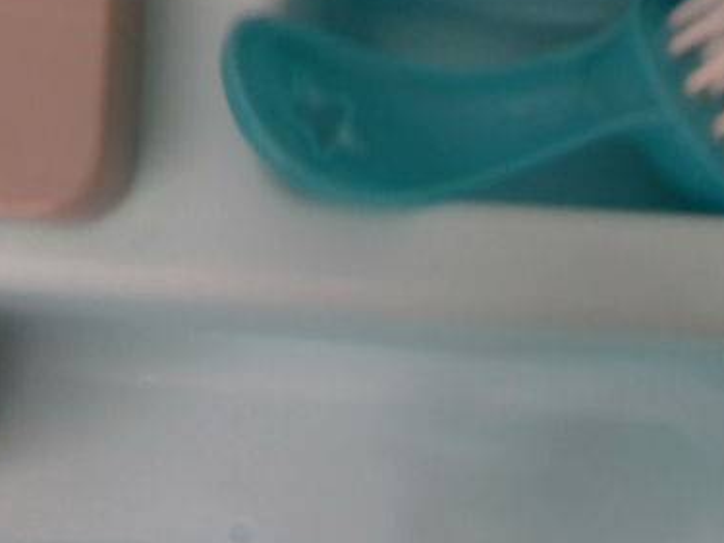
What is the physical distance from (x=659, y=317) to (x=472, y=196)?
3.1 cm

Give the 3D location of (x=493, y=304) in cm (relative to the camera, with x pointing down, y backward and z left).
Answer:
(0.5, -16.3, -1.8)

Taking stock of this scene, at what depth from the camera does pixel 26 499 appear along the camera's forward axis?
0.229 metres

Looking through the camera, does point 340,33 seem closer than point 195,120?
No

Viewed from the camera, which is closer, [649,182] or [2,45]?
[2,45]

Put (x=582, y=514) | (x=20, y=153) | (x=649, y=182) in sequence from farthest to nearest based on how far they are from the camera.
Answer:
(x=582, y=514) → (x=649, y=182) → (x=20, y=153)

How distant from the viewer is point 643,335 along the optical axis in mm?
164

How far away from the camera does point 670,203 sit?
0.176 m

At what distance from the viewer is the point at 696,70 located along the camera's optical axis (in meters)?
0.171

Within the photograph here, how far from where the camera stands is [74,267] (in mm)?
166

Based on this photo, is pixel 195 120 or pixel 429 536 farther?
pixel 429 536

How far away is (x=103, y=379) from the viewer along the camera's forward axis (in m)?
0.228

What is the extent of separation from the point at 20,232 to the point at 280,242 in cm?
3.5

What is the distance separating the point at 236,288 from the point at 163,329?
6.5cm

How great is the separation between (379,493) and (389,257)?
0.075m

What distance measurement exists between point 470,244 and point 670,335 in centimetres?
3.1

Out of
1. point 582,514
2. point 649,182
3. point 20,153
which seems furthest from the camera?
point 582,514

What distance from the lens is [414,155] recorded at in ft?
0.547

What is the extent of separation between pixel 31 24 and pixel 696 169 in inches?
3.63

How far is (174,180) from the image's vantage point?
0.539ft

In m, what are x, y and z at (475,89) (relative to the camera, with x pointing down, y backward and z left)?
(-0.026, -0.174, -0.017)

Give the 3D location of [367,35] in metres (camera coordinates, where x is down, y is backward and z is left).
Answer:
(-0.037, -0.191, -0.001)

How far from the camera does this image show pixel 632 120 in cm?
16.8
